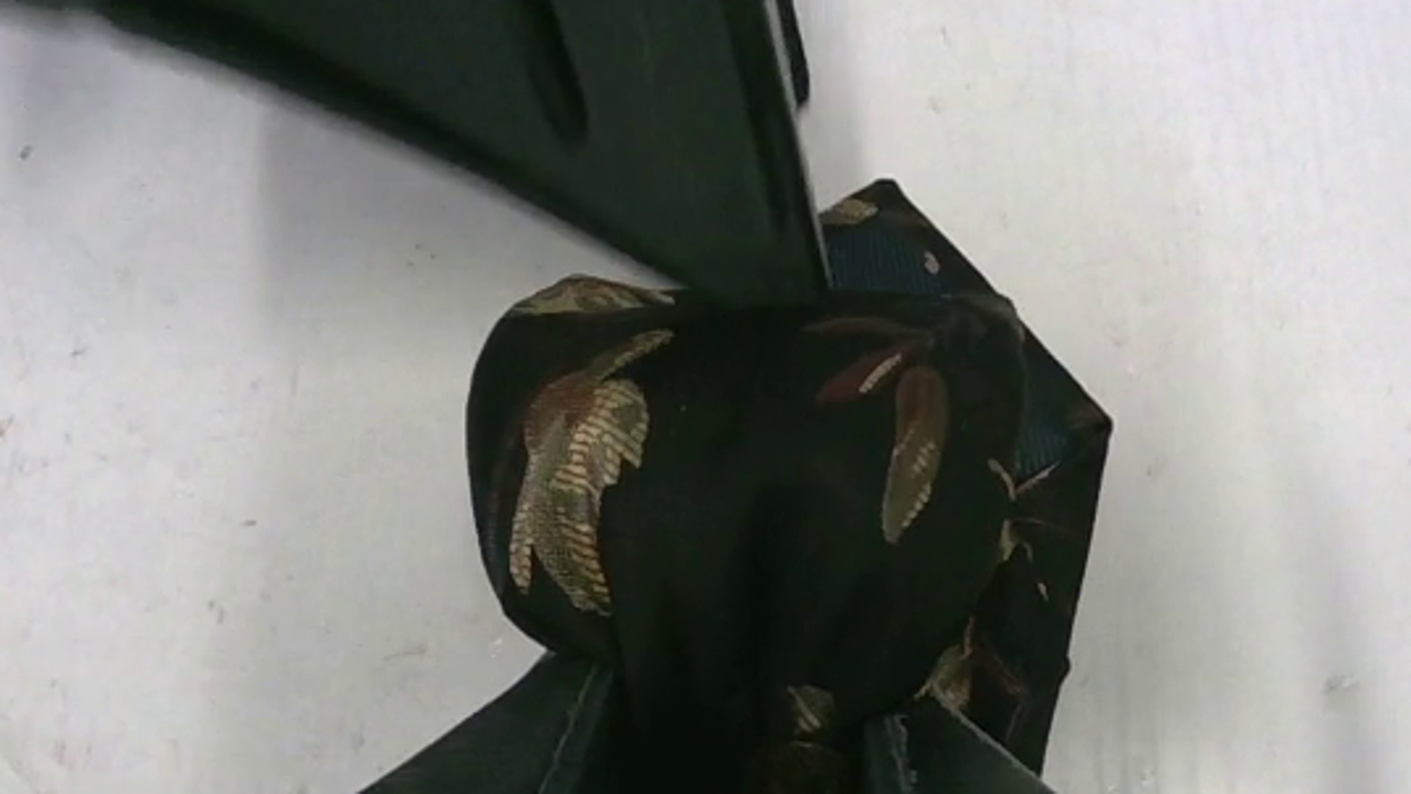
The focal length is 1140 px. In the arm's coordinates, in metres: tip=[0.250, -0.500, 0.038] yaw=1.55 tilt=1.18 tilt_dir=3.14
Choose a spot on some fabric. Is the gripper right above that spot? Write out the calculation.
Fabric: pixel (784, 485)
Spot straight below the gripper: (758, 629)
Gap right in the image ≈ 0.005 m
Gap up in the image ≈ 0.006 m
Image right, in the arm's axes = (cos(yaw), sin(yaw)) = (cos(1.55), sin(1.55)) = (0.021, 1.000)
Image up, in the arm's axes = (-sin(yaw), cos(yaw)) = (-1.000, 0.021)
Move = gap right × image right + gap up × image up = 0.005 × (0.021, 1.000) + 0.006 × (-1.000, 0.021) = (-0.006, 0.005) m
New position = tip + move = (0.250, -0.500) + (-0.006, 0.005) = (0.244, -0.495) m
Length of the move = √((-0.006)² + 0.005²) = 0.008 m
Lined up (within 0.02 m)? 0.008 < 0.02, so yes
